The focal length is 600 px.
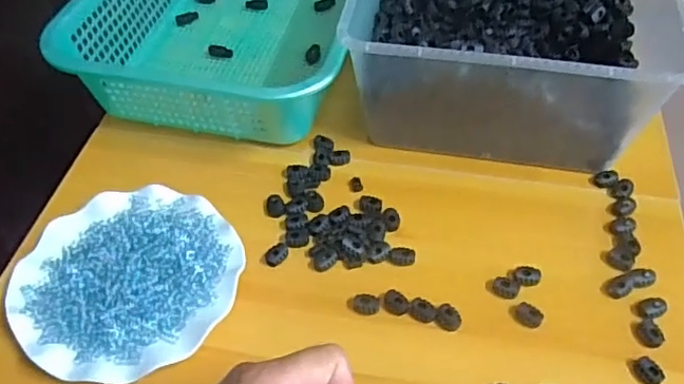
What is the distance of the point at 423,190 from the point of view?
57.8 centimetres

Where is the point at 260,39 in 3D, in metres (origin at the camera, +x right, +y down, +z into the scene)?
(-0.100, -0.186, 0.731)

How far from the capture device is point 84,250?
20.29 inches

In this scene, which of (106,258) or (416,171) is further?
(416,171)

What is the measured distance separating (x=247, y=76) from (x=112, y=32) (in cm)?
15.7

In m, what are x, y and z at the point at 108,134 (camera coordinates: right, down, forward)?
(-0.248, -0.061, 0.637)

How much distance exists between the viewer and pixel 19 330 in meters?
0.47

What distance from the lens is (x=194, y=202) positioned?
0.55 metres

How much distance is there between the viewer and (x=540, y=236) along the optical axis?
542 millimetres

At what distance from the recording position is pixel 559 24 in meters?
0.61

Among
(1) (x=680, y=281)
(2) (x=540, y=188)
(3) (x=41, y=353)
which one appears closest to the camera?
(3) (x=41, y=353)

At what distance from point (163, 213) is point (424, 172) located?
0.827 ft

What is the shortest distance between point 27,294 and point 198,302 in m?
0.14

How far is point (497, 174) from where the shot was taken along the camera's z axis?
1.945ft

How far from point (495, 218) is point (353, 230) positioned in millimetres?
132

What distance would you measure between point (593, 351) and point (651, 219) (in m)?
0.15

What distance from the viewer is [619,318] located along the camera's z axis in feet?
1.61

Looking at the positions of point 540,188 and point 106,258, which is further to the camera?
point 540,188

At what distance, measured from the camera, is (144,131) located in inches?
25.39

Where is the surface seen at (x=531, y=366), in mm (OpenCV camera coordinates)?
(148, 136, 468)

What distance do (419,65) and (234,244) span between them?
0.23 meters

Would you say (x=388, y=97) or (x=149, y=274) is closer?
(x=149, y=274)

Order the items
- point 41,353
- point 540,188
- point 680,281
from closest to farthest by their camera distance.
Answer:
point 41,353, point 680,281, point 540,188
